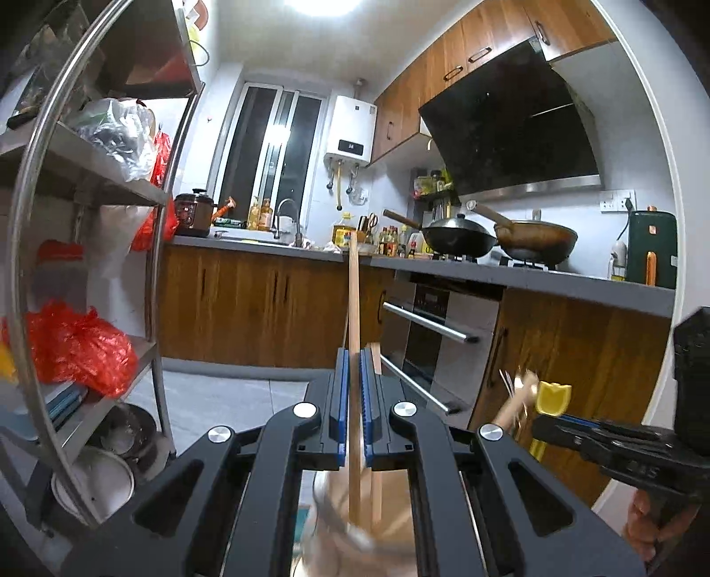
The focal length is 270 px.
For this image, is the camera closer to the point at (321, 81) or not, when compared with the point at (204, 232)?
no
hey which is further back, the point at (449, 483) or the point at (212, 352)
point at (212, 352)
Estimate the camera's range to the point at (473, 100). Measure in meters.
0.94
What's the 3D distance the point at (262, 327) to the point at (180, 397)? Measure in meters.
0.60
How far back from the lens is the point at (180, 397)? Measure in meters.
1.09
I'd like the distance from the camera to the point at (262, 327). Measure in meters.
1.44
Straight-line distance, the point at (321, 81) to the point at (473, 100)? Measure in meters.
1.56
